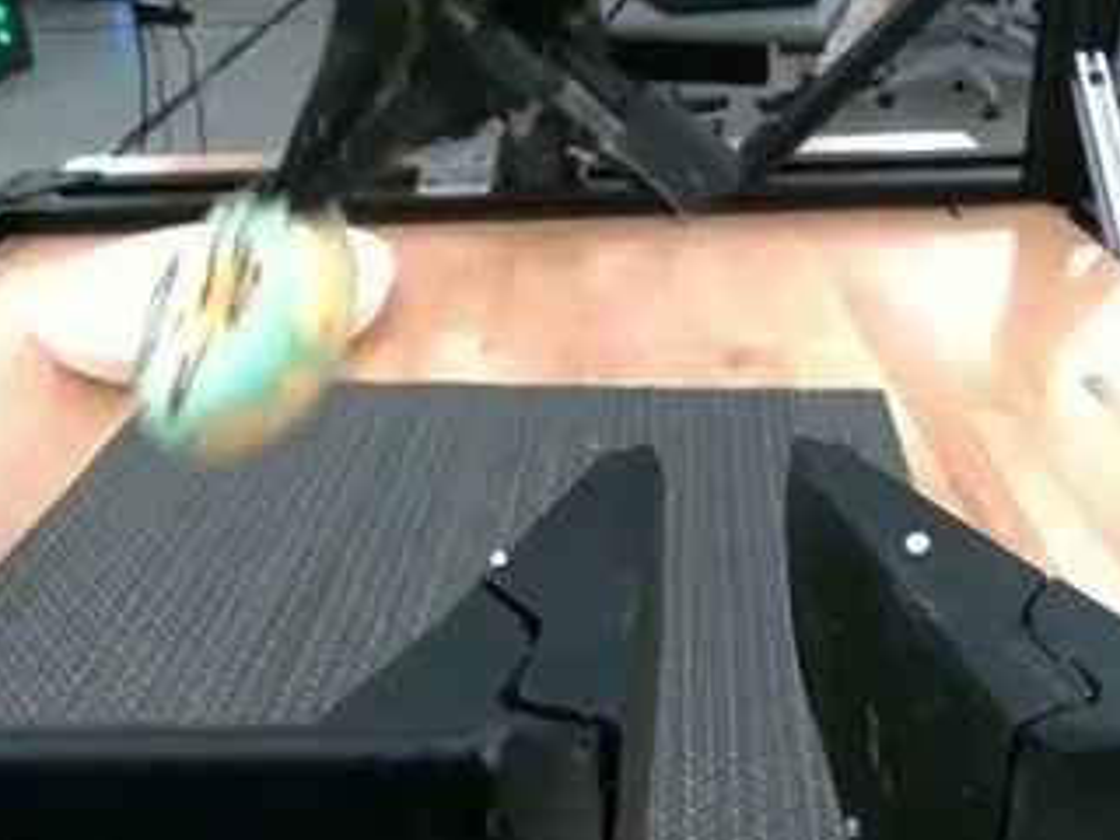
**Width across the teal-iced donut @ [243, 348], please. (in millimeters) Just the number.**
58

**I want to know how far the teal-iced donut @ [243, 348] is from the camera. (in millimeters) Just the number.**
304

